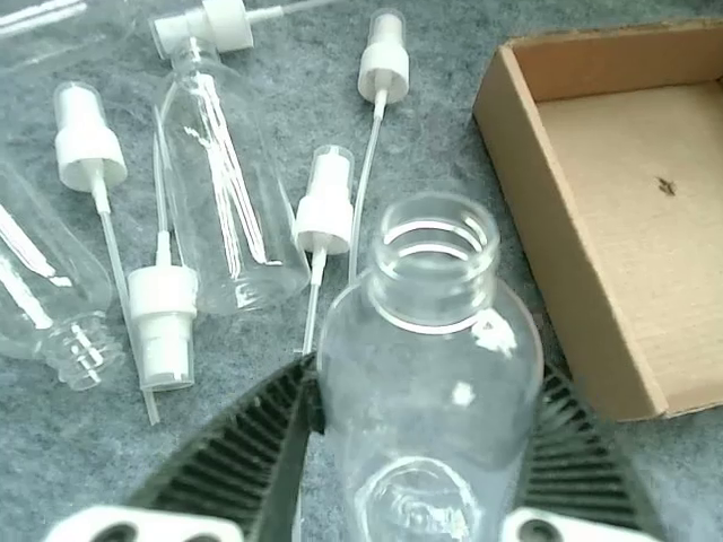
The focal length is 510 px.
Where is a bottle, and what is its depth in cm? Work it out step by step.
Pixel: (390, 398)
Edges: (319, 367), (541, 367)
Size in the image = 541 − 319 = 222 px
Real size ≈ 4.9 cm
Depth = focal length × real size ÷ size in the image = 510 × 4.9 ÷ 222 = 11.3 cm
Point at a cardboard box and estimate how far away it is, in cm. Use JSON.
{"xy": [601, 123], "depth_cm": 25.7}
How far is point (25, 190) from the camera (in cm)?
20.3
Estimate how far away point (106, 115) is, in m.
0.221
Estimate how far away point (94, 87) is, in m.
0.223
